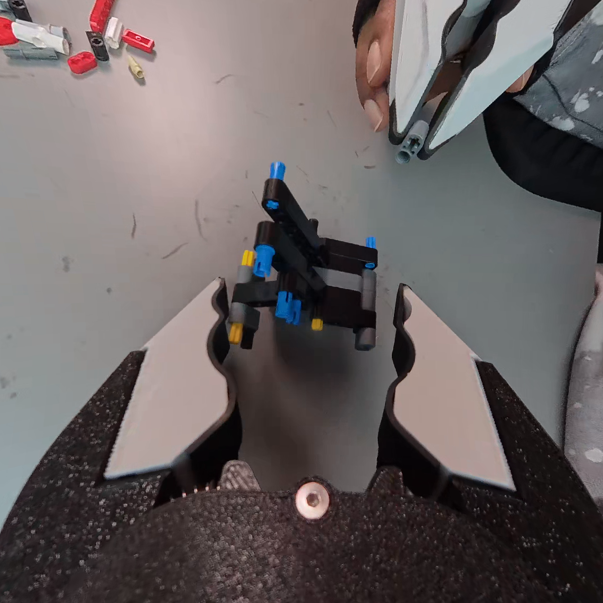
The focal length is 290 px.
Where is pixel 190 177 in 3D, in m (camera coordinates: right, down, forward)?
(-0.065, -0.072, 0.176)

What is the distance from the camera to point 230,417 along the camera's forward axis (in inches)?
2.79

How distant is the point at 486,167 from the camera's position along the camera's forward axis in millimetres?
241

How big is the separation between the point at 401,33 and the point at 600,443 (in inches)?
9.04

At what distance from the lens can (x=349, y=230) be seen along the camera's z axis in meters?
0.190

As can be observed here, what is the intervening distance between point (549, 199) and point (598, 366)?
0.485ft

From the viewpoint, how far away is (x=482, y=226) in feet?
0.719

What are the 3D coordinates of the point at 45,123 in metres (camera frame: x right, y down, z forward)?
(-0.137, -0.095, 0.165)

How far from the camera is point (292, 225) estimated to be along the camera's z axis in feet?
0.356

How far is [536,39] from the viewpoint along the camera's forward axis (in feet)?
0.369

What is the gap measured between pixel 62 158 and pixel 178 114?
0.070 metres

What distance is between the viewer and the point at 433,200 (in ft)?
0.708

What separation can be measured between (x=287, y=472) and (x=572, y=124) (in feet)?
1.122

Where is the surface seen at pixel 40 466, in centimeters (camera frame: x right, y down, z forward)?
(-5.6, 3.6, 6.3)

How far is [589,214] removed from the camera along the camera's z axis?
0.255 metres

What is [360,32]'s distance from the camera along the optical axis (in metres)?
0.156

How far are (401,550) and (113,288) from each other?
15.6 centimetres

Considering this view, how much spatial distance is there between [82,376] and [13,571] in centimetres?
10.1
